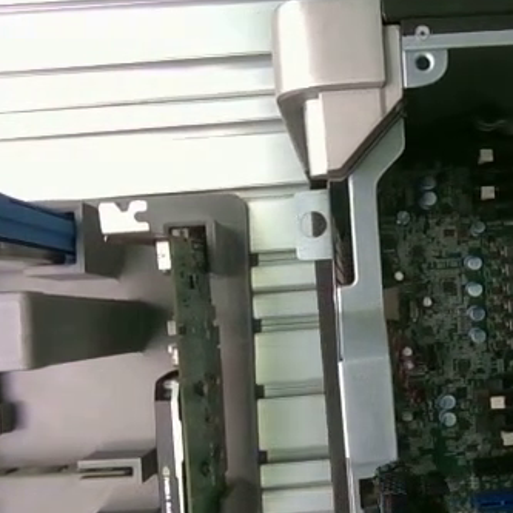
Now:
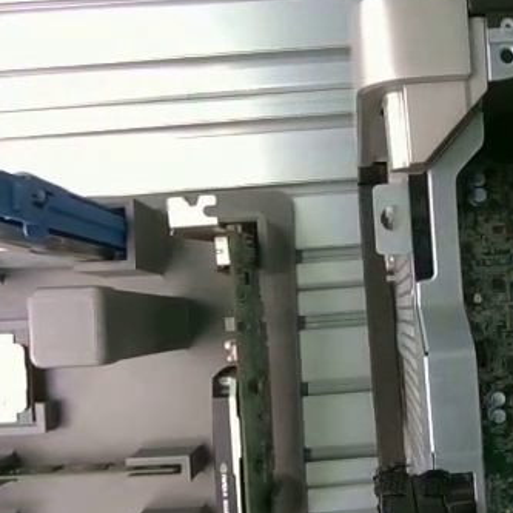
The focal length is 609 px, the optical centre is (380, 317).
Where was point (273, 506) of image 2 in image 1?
[222, 508]
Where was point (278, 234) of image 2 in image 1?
[230, 238]
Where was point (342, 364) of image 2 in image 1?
[297, 367]
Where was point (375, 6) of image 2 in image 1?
[292, 14]
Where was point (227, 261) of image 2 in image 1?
[168, 265]
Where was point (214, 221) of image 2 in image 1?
[146, 226]
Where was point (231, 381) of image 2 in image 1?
[175, 384]
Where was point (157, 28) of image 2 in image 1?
[112, 32]
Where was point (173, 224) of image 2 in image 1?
[105, 230]
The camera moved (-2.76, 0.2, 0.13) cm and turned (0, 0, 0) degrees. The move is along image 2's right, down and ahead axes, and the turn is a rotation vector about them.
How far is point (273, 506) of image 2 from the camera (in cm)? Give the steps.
Same point in image 1: (222, 508)
Lens distortion: small
With the camera's turn undone = (222, 508) rotated by (0, 0, 0) degrees = (222, 508)
Shift in x = 222 - 273 = -51 px
Pixels from centre = 222 - 380 = -158 px
Depth = (focal length * move right - pixels from centre * move ahead) / shift = (609 * (-2.76) - (-158) * 0.13) / (-51) = (-1680.84 - (-20.54)) / (-51) = -1660.3 / (-51) = 32.6 cm
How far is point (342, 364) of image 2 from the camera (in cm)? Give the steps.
Same point in image 1: (297, 367)
Lens distortion: small
With the camera's turn undone = (297, 367) rotated by (0, 0, 0) degrees = (297, 367)
Shift in x = 297 - 342 = -45 px
Pixels from centre = 297 - 380 = -83 px
Depth = (focal length * move right - pixels from centre * move ahead) / shift = (609 * (-2.76) - (-83) * 0.13) / (-45) = (-1680.84 - (-10.79)) / (-45) = -1670.05 / (-45) = 37.1 cm
